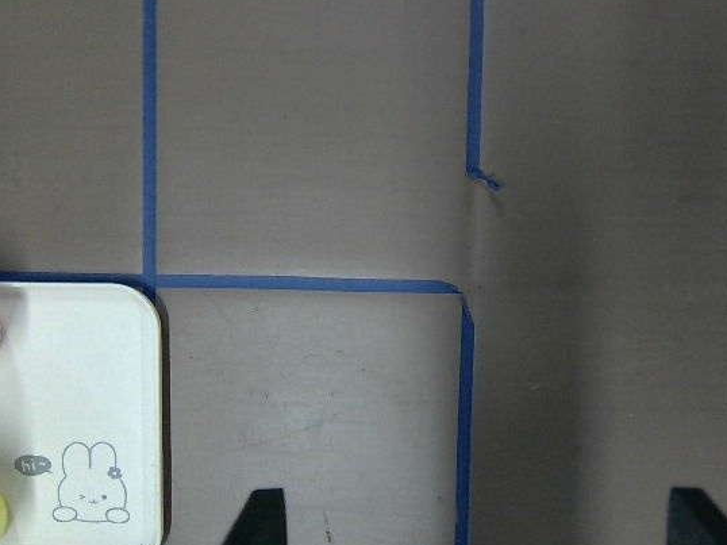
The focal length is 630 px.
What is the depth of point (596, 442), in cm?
47.9
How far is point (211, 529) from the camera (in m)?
0.483
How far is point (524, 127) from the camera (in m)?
0.465
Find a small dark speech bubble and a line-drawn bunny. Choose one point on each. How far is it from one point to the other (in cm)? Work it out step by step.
Small dark speech bubble: at (30, 465), depth ≈ 47.9 cm
Line-drawn bunny: at (93, 495), depth ≈ 48.0 cm
Gap in the image plane ≈ 5.4 cm
Depth gap = 48.0 - 47.9 = 0.1 cm
Straight-line distance = √(gap in the image plane² + depth gap²) = √(5.4² + 0.1²) = 5.4 cm
